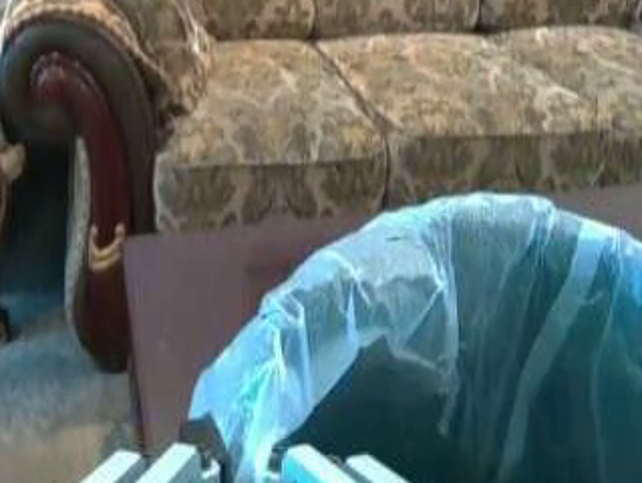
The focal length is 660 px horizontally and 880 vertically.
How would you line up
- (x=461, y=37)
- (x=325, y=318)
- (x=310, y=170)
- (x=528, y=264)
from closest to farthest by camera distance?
(x=325, y=318) → (x=528, y=264) → (x=310, y=170) → (x=461, y=37)

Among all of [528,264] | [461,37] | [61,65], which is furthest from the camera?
[461,37]

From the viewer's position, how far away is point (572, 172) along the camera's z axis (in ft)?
5.23

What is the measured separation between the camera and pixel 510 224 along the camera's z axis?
0.27 meters

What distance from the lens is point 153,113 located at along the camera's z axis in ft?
4.43

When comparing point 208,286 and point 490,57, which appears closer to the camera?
point 208,286

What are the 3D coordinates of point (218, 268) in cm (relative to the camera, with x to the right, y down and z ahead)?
(-14.8, 2.8, 92.5)

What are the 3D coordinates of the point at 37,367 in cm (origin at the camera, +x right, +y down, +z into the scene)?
(-64.7, 21.7, 140.5)

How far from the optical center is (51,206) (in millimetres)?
1395

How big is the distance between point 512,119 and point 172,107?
76.1 cm

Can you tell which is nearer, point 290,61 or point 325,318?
point 325,318

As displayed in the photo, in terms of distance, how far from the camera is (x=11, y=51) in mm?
1154

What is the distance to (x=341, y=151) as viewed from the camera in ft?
4.66

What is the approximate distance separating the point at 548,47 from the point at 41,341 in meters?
1.51

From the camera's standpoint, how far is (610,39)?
6.797 feet

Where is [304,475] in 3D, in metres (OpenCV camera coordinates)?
(-0.004, 0.042, 0.158)

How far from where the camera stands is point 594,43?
2033mm

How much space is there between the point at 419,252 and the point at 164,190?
113.7 cm

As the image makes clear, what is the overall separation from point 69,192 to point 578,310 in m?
1.29

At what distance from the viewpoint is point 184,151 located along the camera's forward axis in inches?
52.33

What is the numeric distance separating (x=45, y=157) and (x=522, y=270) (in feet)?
4.14

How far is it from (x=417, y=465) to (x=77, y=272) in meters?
1.23

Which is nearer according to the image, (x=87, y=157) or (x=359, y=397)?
(x=359, y=397)
